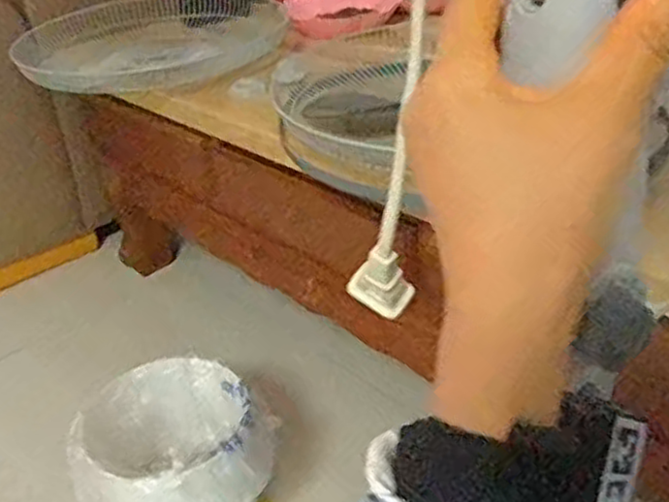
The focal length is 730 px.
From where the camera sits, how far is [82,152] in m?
1.529

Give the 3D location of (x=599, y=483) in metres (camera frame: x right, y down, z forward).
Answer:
(0.086, 0.075, 0.244)

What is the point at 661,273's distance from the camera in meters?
0.592

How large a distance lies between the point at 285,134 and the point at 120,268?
34.33 inches

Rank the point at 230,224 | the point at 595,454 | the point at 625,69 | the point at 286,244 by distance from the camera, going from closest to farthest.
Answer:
the point at 625,69
the point at 595,454
the point at 286,244
the point at 230,224

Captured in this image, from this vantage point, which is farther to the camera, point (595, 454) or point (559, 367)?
point (595, 454)

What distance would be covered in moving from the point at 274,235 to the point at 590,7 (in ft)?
2.807

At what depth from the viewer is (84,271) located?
63.42 inches

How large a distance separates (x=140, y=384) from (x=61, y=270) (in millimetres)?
740

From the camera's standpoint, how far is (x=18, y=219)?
5.125ft

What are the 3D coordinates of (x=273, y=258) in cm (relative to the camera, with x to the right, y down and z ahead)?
(-9.3, 1.0, 110.8)

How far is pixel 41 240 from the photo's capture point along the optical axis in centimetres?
159.4

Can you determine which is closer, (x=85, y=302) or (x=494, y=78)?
(x=494, y=78)

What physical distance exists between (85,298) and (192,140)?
2.175 ft

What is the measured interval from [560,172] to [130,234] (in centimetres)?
149.9

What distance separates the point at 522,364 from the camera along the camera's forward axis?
0.214 m

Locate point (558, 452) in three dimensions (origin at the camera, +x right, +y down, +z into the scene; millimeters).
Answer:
(73, 65, 242)

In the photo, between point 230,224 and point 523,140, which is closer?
point 523,140

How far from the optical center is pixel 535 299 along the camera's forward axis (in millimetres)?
214

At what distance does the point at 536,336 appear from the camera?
214mm

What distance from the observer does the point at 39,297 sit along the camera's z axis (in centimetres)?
159.5

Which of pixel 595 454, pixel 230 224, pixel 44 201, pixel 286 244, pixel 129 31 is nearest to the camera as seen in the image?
pixel 595 454

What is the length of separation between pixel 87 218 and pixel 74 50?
0.417m
